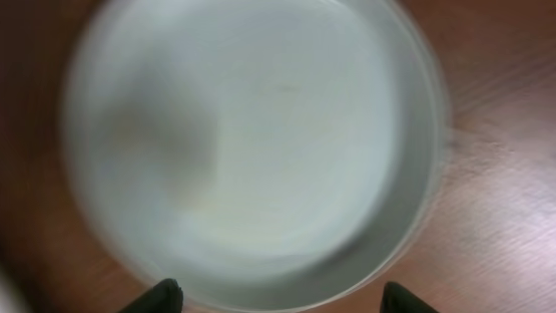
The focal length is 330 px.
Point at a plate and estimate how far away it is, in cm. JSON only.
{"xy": [251, 148], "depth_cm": 18.6}
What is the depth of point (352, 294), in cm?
20.9
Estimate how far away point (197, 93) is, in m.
0.178
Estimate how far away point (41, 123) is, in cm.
20.1
